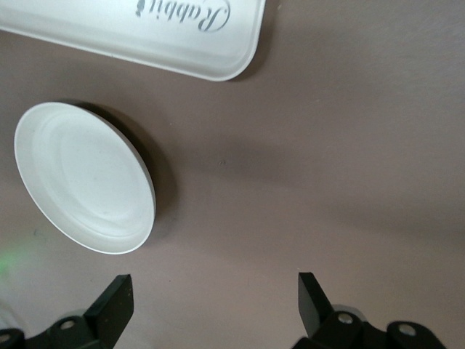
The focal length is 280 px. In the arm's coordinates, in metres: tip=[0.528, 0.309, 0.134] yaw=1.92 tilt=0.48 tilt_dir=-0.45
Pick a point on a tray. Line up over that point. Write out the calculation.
Tray: pixel (145, 33)
Going straight down, the gripper lands at: (269, 181)
Error right in the image ≈ -0.117 m
Error up in the image ≈ 0.133 m
Image right, in the arm's axes = (cos(yaw), sin(yaw)) = (cos(1.92), sin(1.92)) = (-0.342, 0.940)
Image up, in the arm's axes = (-sin(yaw), cos(yaw)) = (-0.940, -0.342)
Move = error right · image right + error up · image up = -0.117 · (-0.342, 0.940) + 0.133 · (-0.940, -0.342) = (-0.085, -0.155) m
Target = tip + move = (0.528, 0.309) + (-0.085, -0.155) = (0.443, 0.154) m
Distance to move = √((-0.085)² + (-0.155)²) = 0.177 m
Lined up before the move (within 0.02 m)? 0.177 ≥ 0.02, so no
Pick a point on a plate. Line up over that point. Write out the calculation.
Plate: pixel (84, 177)
Going straight down, the gripper lands at: (269, 181)
Error right in the image ≈ -0.235 m
Error up in the image ≈ -0.029 m
Image right, in the arm's axes = (cos(yaw), sin(yaw)) = (cos(1.92), sin(1.92)) = (-0.342, 0.940)
Image up, in the arm's axes = (-sin(yaw), cos(yaw)) = (-0.940, -0.342)
Move = error right · image right + error up · image up = -0.235 · (-0.342, 0.940) + (-0.029) · (-0.940, -0.342) = (0.108, -0.211) m
Target = tip + move = (0.528, 0.309) + (0.108, -0.211) = (0.636, 0.098) m
Distance to move = √(0.108² + (-0.211)²) = 0.237 m
Lined up before the move (within 0.02 m)? 0.237 ≥ 0.02, so no
